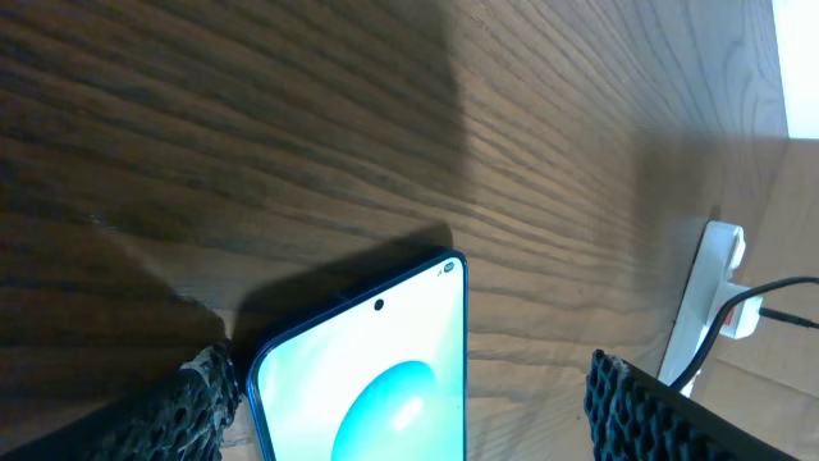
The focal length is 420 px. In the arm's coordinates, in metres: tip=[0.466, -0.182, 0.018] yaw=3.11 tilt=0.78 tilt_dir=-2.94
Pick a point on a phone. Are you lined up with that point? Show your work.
Phone: at (356, 378)
Going straight down, the gripper lands at: (351, 339)
Gap right in the image: about 0.000 m
Gap up in the image: about -0.012 m
Image right, in the arm's axes = (cos(yaw), sin(yaw)) = (cos(3.11), sin(3.11)) = (-1.000, 0.032)
Image up, in the arm's axes = (-sin(yaw), cos(yaw)) = (-0.032, -1.000)
Move = gap right * image right + gap up * image up = 0.000 * (-1.000, 0.032) + (-0.012) * (-0.032, -1.000) = (0.000, 0.012) m
Target = tip + move = (0.466, -0.182) + (0.000, 0.012) = (0.466, -0.170) m
Distance to move = sqrt(0.000^2 + 0.012^2) = 0.012 m
Lined up (within 0.02 m)? 0.012 < 0.02, so yes
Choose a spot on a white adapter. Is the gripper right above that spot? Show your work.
White adapter: at (721, 251)
Going straight down, the gripper lands at: (351, 339)
Gap right in the image: about 0.431 m
Gap up in the image: about -0.075 m (measured parallel to the ground, though from here the point appears above the landing spot)
Image right, in the arm's axes = (cos(yaw), sin(yaw)) = (cos(3.11), sin(3.11)) = (-1.000, 0.032)
Image up, in the arm's axes = (-sin(yaw), cos(yaw)) = (-0.032, -1.000)
Move = gap right * image right + gap up * image up = 0.431 * (-1.000, 0.032) + (-0.075) * (-0.032, -1.000) = (-0.429, 0.089) m
Target = tip + move = (0.466, -0.182) + (-0.429, 0.089) = (0.037, -0.093) m
Distance to move = sqrt((-0.429)^2 + 0.089^2) = 0.438 m
Lined up (within 0.02 m)? 0.438 >= 0.02, so no
